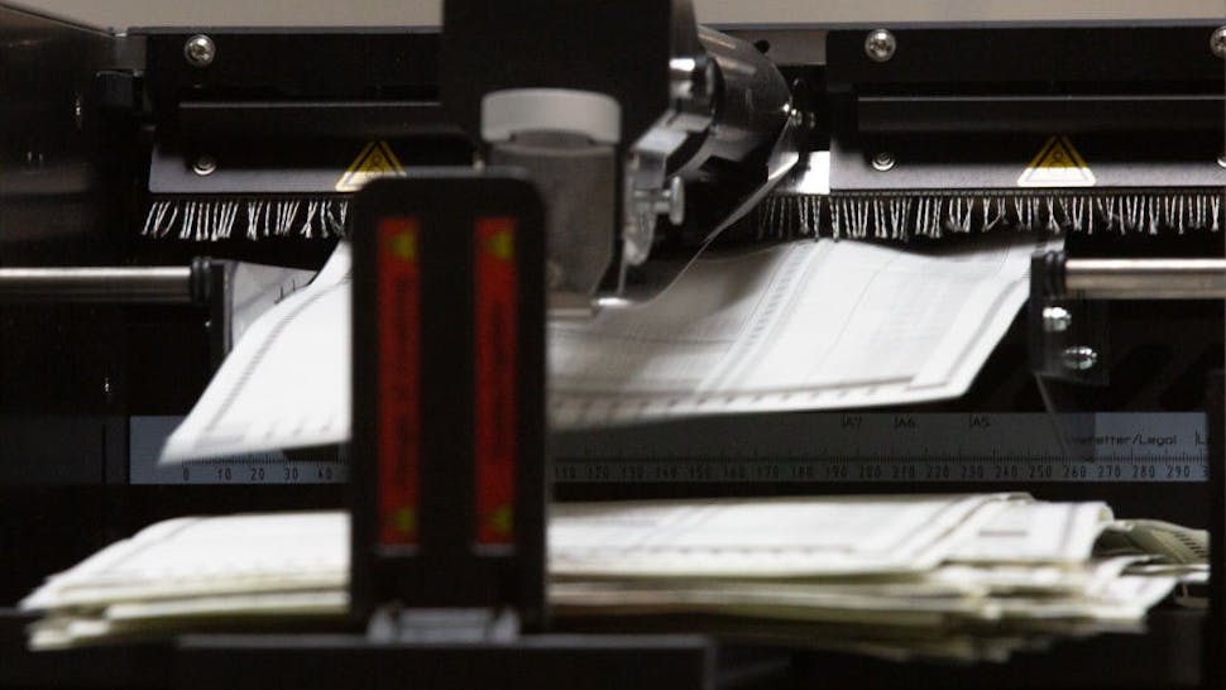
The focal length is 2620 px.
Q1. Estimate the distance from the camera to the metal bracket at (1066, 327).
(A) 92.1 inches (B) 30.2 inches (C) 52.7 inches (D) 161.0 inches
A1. (B) 30.2 inches

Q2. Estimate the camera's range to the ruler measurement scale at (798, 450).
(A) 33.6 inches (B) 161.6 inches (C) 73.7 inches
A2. (A) 33.6 inches

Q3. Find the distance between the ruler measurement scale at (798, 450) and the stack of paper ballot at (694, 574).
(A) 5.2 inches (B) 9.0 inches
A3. (B) 9.0 inches

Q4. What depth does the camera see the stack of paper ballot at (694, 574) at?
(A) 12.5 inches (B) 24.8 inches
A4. (B) 24.8 inches

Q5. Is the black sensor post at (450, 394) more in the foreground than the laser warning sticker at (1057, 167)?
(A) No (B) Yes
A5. (B) Yes

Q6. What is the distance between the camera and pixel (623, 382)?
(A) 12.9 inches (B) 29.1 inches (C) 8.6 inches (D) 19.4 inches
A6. (B) 29.1 inches

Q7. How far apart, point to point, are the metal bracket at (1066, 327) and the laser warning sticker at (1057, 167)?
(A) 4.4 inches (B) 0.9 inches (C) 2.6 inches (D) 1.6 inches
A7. (A) 4.4 inches

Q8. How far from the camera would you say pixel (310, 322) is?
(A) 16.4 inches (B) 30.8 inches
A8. (B) 30.8 inches

